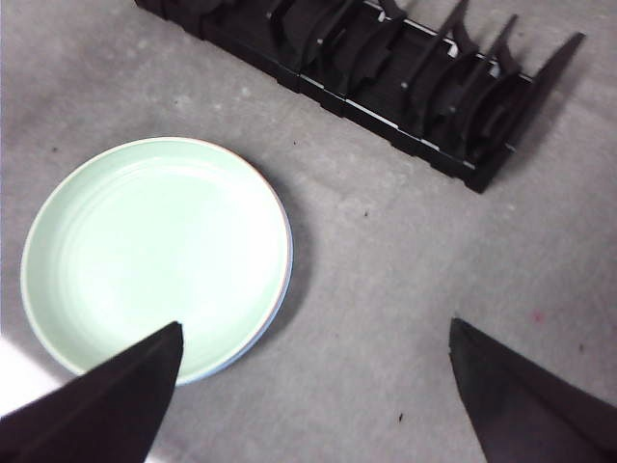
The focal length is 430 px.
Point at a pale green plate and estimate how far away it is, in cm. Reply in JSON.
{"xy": [166, 231], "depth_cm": 37.2}
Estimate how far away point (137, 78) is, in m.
0.435
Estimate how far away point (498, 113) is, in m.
0.376
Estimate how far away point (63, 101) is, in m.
0.431
